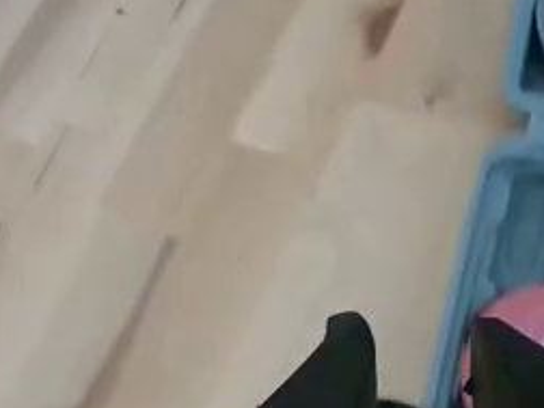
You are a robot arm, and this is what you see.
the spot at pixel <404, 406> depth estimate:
23.7 cm.
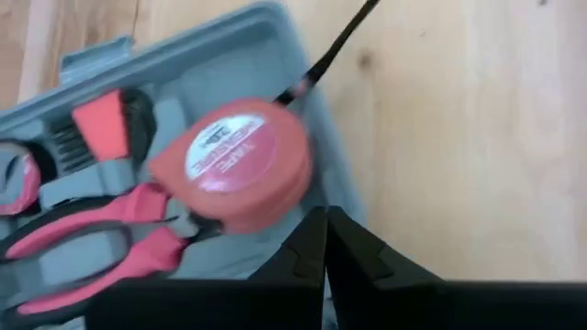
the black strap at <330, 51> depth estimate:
14.8 cm.
